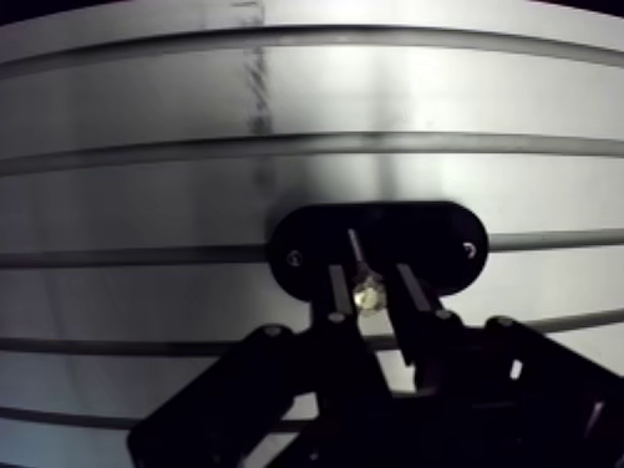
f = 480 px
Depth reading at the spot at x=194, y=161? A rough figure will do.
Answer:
~0.21 m
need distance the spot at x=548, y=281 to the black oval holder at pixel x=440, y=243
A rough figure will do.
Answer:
~0.08 m
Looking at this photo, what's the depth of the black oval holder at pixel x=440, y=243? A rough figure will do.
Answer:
~0.21 m
